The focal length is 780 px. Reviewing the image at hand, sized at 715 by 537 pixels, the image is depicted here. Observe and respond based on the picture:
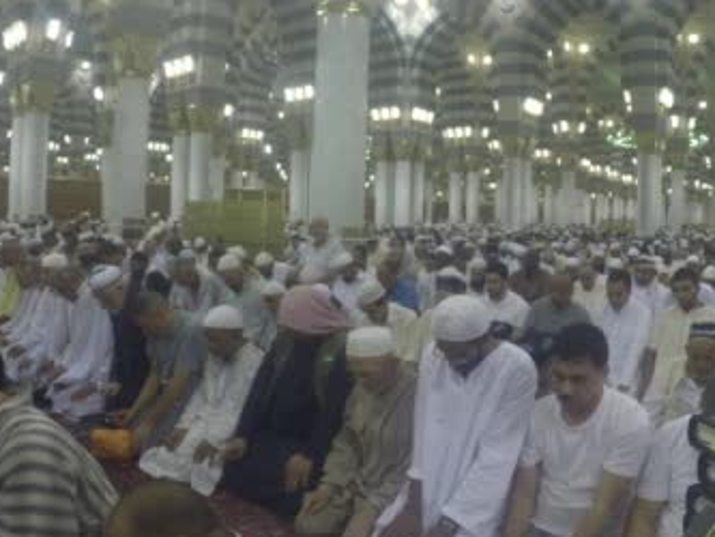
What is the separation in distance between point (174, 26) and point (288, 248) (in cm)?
650

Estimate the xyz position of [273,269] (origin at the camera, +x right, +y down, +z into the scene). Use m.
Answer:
(-0.68, 0.00, 6.43)

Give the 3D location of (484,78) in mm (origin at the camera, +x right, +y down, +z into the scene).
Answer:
(3293, -4931, 19758)

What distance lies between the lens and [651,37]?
48.1 ft

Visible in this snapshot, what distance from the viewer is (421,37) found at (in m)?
16.9

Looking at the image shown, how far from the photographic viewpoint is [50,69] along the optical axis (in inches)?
466

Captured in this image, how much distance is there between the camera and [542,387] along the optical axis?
11.1 ft

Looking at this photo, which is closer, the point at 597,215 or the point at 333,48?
the point at 333,48

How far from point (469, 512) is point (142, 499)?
4.26ft

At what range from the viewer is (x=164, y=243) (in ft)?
27.1

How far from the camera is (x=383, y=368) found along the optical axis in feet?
8.97

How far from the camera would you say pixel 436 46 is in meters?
17.1

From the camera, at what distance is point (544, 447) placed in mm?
2252

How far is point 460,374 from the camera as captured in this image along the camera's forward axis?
2485mm

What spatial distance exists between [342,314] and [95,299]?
1978mm

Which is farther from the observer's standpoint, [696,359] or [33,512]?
[696,359]

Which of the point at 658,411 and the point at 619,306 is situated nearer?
the point at 658,411

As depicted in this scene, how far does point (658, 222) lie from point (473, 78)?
6408 mm

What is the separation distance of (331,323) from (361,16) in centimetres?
607

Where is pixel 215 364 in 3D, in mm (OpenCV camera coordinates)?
(-642, 432, 3600)

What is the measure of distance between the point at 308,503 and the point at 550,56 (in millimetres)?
19472

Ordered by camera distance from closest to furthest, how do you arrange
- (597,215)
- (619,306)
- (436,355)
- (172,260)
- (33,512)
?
(33,512)
(436,355)
(619,306)
(172,260)
(597,215)

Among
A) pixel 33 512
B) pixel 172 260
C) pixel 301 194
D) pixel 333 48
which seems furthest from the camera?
pixel 301 194
